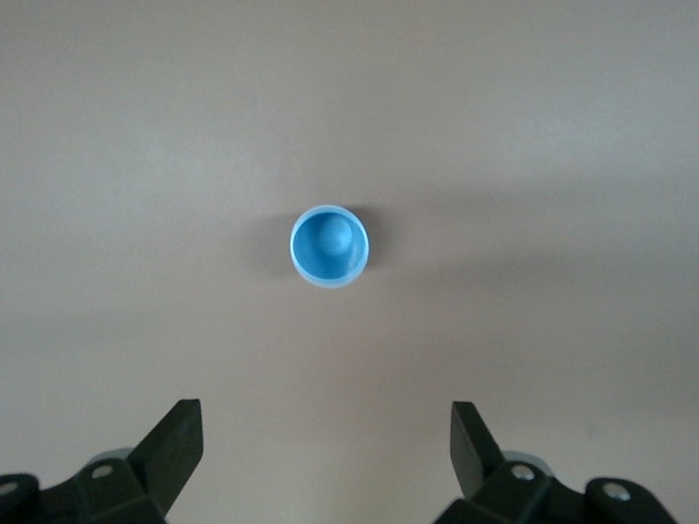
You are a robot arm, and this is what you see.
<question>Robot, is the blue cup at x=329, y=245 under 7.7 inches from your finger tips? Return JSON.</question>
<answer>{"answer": false}</answer>
